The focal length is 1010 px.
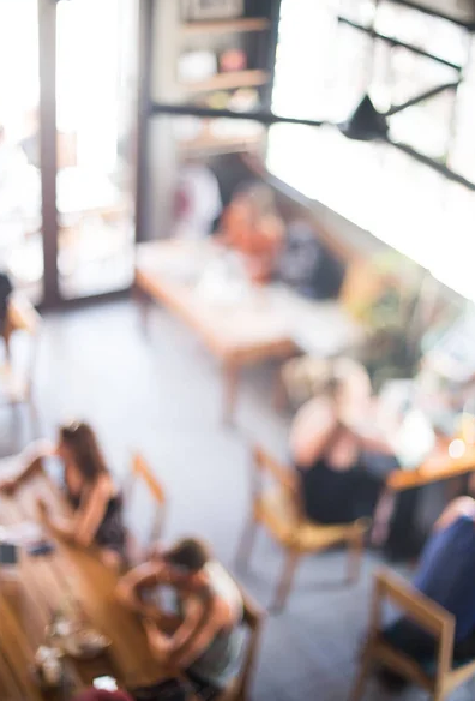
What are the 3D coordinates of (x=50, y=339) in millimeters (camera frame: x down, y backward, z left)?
(-77, -6898, 1269)

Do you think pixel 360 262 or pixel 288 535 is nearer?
pixel 288 535

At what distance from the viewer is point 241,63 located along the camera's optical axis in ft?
23.8

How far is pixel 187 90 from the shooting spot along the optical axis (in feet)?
23.3

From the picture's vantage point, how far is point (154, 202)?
7398 mm

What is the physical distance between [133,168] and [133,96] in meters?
0.51

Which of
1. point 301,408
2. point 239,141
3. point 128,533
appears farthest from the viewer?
point 239,141

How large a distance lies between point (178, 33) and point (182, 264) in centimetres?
157

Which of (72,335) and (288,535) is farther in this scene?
(72,335)

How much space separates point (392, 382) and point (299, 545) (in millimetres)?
1261

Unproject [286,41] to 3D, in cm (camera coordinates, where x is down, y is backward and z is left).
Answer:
(-219, -721, -35)

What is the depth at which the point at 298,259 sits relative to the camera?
6750 mm

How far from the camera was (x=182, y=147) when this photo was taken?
23.7ft

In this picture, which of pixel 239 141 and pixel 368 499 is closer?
pixel 368 499

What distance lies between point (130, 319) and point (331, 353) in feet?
5.54

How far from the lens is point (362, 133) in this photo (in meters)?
3.64

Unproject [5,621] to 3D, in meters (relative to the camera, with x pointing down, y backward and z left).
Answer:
(1.00, -3.76, 0.86)

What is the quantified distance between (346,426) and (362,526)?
1.81 feet

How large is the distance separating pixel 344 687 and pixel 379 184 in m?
3.34

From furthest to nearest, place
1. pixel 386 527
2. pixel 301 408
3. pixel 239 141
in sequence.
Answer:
pixel 239 141
pixel 301 408
pixel 386 527

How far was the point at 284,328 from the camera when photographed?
20.7ft

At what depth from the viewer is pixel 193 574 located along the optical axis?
3904 mm

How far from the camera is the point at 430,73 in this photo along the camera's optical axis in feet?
19.6
